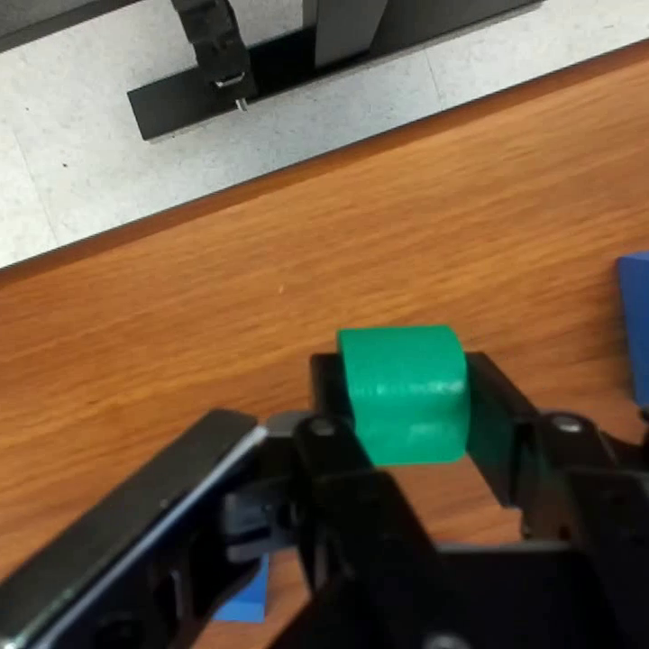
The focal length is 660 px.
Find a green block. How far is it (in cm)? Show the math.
Position in the image: (407, 386)
Edge pixels: (401, 327), (408, 463)
Span in the image = √((408 - 401)² + (463 - 327)²) = 136 px
Actual span ≈ 3.4 cm
Distance from the camera = focal length × actual span / span in the image = 660 × 3.4 / 136 = 16.5 cm
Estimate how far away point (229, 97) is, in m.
0.937
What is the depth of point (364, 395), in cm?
15.3
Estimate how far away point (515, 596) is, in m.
0.087
